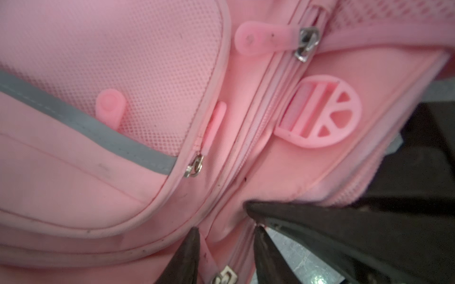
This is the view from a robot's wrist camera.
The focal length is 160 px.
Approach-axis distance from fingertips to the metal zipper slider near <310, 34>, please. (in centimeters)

Looks like 2.5 centimeters.

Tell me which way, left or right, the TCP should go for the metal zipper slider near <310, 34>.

right

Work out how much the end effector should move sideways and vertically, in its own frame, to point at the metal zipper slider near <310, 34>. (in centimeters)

It's 3.9 centimeters to the right and 9.7 centimeters up in the gripper's frame.

